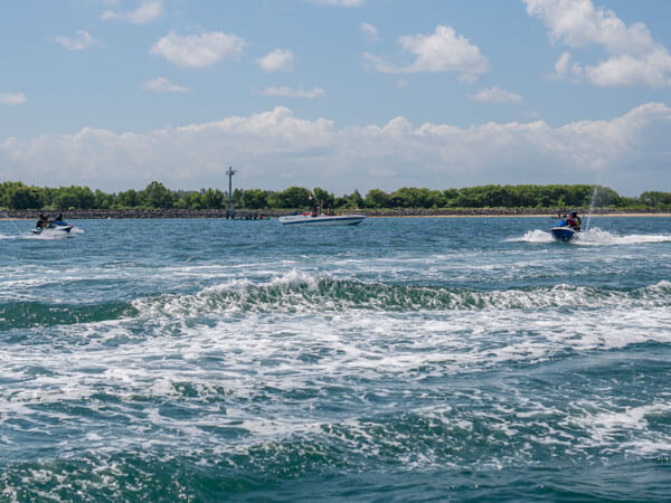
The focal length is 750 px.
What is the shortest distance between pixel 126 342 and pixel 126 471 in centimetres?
782

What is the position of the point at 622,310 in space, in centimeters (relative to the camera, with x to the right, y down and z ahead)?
(750, 154, 1949)

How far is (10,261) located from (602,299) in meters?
29.2

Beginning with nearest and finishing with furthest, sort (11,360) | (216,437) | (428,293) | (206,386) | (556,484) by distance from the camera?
(556,484)
(216,437)
(206,386)
(11,360)
(428,293)

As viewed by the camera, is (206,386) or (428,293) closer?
(206,386)

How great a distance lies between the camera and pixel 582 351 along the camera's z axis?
1375 cm

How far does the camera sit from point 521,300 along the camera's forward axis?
21.4 meters

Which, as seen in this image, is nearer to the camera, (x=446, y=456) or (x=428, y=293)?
(x=446, y=456)

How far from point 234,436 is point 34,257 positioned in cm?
3503

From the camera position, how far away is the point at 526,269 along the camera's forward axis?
31.4 m

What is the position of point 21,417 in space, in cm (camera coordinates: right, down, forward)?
(-397, 210, 948)

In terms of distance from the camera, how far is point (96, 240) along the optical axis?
62.4 meters

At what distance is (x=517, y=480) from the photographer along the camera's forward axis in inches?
285

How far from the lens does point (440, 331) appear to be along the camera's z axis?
53.7ft

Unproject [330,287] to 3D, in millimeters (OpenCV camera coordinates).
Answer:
(-151, 1092, 22423)

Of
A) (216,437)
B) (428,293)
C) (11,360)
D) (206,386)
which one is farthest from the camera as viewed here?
(428,293)

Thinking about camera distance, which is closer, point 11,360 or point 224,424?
point 224,424

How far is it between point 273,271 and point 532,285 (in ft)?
38.0

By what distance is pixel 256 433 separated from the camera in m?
8.86

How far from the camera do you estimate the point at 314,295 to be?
2172 centimetres

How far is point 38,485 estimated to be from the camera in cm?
722

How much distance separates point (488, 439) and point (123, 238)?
63.5 meters

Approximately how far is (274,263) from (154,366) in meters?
24.2
